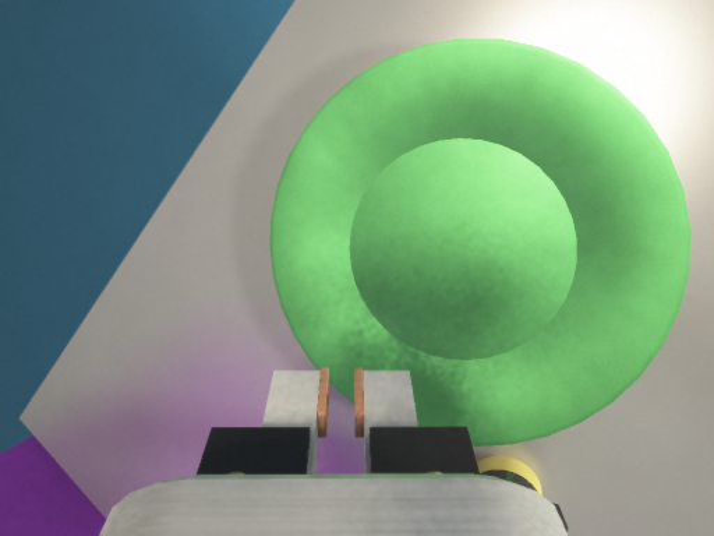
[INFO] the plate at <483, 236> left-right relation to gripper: Right.
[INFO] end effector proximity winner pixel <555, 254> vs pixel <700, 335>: Pixel <555, 254>.
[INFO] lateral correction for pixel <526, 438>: Right.
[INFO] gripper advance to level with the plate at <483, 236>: 0.150 m.
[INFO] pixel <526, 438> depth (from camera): 0.282 m.
